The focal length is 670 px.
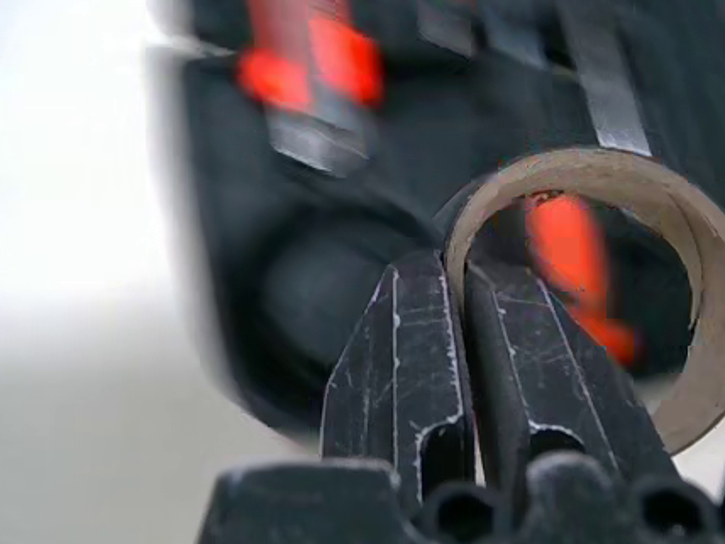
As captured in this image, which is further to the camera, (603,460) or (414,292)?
(414,292)

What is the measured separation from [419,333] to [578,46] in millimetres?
150

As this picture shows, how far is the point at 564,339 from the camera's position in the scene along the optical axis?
7.2 centimetres

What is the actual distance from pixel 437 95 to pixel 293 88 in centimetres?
4.1

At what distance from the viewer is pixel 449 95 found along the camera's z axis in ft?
0.626

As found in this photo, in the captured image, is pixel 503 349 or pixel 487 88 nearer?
pixel 503 349

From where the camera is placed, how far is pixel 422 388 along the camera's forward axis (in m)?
0.066

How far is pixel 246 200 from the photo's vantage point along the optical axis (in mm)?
180

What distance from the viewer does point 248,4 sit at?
7.66 inches

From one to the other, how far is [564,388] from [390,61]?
14.5 cm

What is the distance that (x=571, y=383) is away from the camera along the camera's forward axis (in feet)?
0.217

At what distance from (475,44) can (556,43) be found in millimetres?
24

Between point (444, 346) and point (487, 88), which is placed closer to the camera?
point (444, 346)

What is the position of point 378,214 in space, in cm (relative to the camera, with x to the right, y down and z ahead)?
(0.5, -1.5, 17.5)

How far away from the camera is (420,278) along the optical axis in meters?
0.087

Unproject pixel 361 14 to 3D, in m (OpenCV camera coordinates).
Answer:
(0.000, -0.075, 0.193)

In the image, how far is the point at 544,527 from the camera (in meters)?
0.054
